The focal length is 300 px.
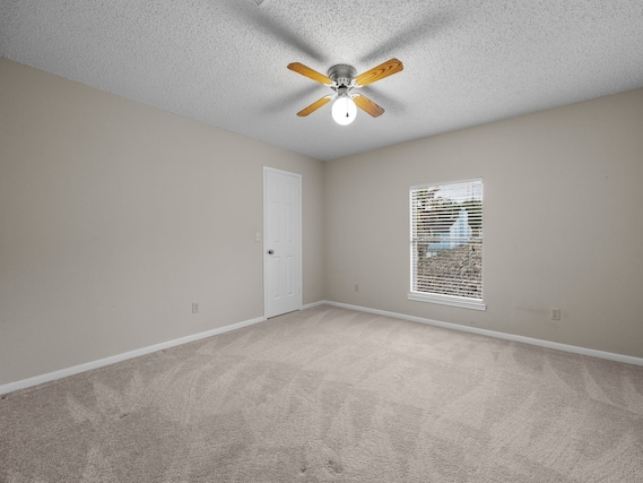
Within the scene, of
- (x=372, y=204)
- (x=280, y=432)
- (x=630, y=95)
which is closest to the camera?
(x=280, y=432)

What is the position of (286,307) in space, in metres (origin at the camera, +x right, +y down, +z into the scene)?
(-0.54, 1.03, 4.74)

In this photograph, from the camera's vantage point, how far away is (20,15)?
6.45 ft

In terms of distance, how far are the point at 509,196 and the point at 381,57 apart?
2.27 metres

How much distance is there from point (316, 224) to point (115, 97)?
3205 mm

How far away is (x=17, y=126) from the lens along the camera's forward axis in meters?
2.49

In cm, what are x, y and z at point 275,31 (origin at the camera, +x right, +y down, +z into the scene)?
(-31, -143, 206)

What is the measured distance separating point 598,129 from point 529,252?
1.38 m

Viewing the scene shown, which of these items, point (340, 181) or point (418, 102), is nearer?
point (418, 102)

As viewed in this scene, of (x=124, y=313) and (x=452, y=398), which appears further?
(x=124, y=313)

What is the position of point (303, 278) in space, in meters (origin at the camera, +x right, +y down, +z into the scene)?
(-0.29, 0.62, 5.05)

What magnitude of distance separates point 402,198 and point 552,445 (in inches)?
129

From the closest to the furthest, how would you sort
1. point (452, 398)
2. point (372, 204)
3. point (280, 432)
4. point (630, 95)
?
point (280, 432) < point (452, 398) < point (630, 95) < point (372, 204)

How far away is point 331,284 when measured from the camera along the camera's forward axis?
5.35m

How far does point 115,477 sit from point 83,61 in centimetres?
291

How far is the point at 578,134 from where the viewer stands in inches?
118

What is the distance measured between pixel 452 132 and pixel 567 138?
1.25 m

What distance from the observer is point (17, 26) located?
2.07 meters

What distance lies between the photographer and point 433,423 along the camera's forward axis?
6.34ft

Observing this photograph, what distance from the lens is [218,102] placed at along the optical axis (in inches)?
123

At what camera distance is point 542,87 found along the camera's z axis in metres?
2.72

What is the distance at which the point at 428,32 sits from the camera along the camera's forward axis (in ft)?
6.66
